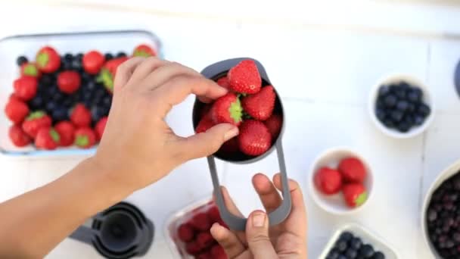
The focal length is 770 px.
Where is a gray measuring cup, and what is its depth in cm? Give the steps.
Pixel: (240, 157)
Endpoints: (228, 59), (271, 224)
Span in the image = sqrt((271 - 228)^2 + (224 - 59)^2) = 171 px
True span ≈ 17.6 cm
Depth = focal length * true span / span in the image = 770 * 17.6 / 171 = 79.3 cm
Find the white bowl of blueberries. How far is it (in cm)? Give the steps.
Pixel: (401, 106)
Endpoints: (371, 90), (430, 122)
Span in the image = sqrt((430 - 371)^2 + (122 - 90)^2) = 67 px
True span ≈ 8.1 cm
Depth = focal length * true span / span in the image = 770 * 8.1 / 67 = 93.1 cm
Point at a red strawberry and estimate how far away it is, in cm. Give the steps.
Pixel: (254, 138)
Endpoints: (248, 120), (259, 154)
Span in the image = sqrt((259 - 248)^2 + (154 - 120)^2) = 36 px
True span ≈ 3.6 cm
Depth = focal length * true span / span in the image = 770 * 3.6 / 36 = 77.0 cm
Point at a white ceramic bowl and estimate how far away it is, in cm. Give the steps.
Pixel: (338, 198)
Endpoints: (337, 148), (337, 214)
Span in the image = 214 - 148 = 66 px
True span ≈ 8.1 cm
Depth = focal length * true span / span in the image = 770 * 8.1 / 66 = 94.5 cm
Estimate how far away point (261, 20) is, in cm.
98.3
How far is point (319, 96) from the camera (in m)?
0.963
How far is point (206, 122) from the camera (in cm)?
77.6
